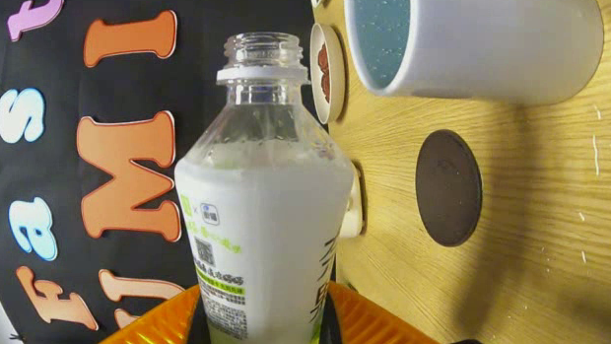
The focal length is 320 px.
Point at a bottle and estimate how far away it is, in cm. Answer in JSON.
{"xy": [262, 175], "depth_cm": 8.2}
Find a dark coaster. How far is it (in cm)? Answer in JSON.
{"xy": [446, 172], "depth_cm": 21.3}
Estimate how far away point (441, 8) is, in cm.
7.2
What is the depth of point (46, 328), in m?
0.784
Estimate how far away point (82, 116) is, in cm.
75.6
